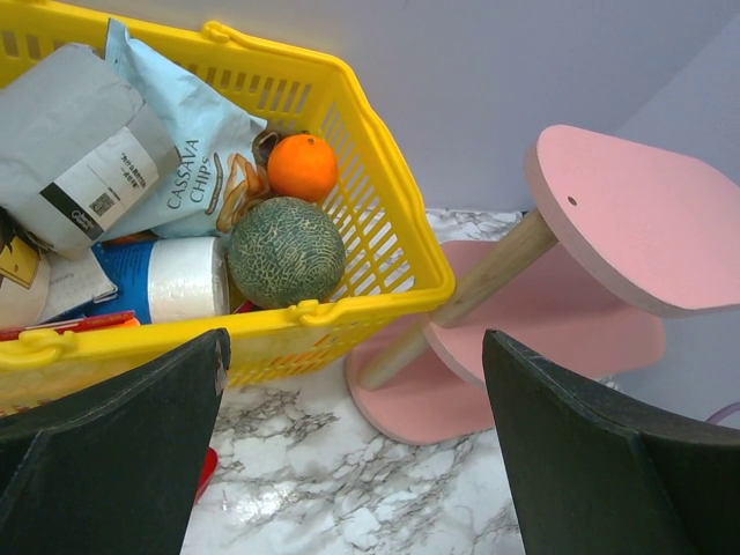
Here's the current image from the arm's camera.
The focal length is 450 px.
The forward offset of the yellow basket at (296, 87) from the gripper's fingertips along the gripper's pointing direction is 41.6 centimeters.
Relative to the gripper, the yellow basket is on the left.
